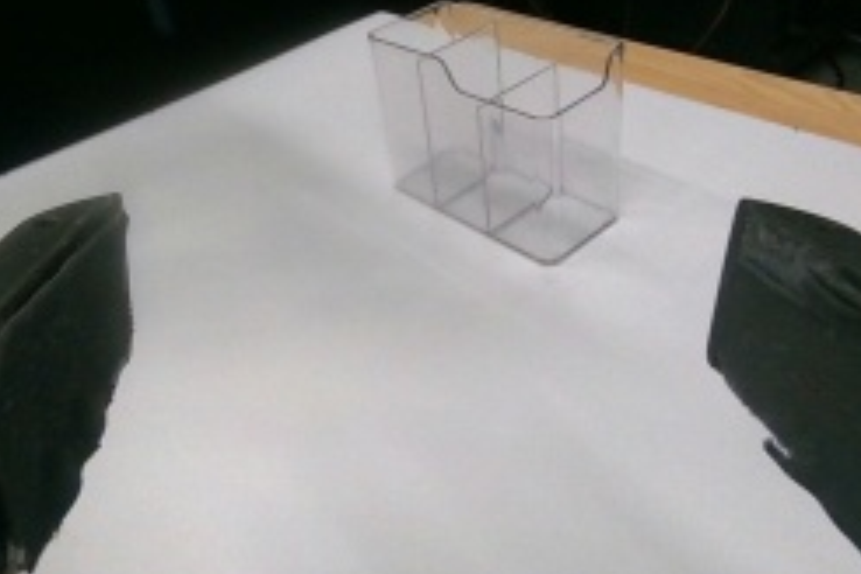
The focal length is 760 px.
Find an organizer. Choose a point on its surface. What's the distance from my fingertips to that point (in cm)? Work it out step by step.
Where the fingertips would meet: pixel (405, 250), depth ≈ 11.2 cm
Organizer: pixel (456, 47), depth ≈ 40.5 cm
Ahead = object depth - fingertip depth = 40.5 - 11.2 = 29.3 cm
Right of the fingertips ≈ 5.0 cm
Down from the fingertips ≈ -9.1 cm
Straight-line distance = √(ahead² + right² + down²) = √(29.3² + 5.0² + (-9.1)²) = 31.1 cm
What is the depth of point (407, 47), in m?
0.398
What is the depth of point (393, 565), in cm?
27.1
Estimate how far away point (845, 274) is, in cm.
7.0
